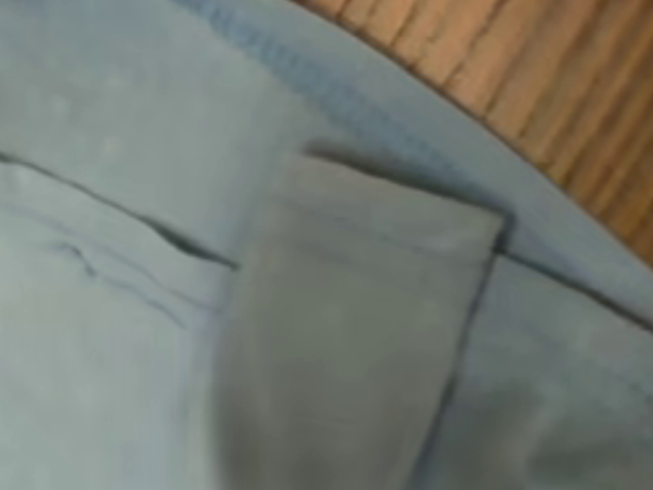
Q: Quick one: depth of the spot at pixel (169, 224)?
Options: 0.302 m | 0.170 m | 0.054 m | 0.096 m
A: 0.170 m
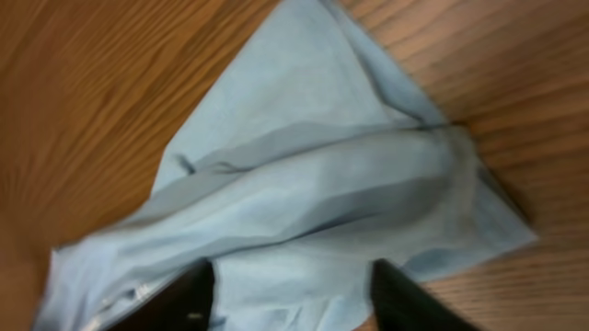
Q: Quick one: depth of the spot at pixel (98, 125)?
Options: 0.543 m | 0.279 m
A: 0.279 m
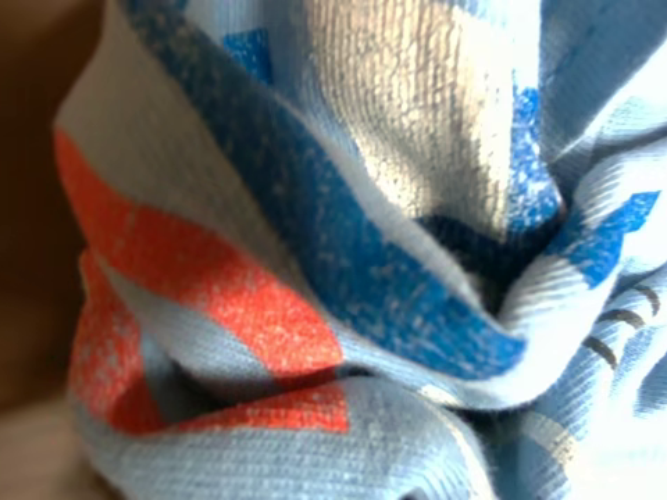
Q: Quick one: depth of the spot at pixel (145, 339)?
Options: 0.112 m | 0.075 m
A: 0.075 m
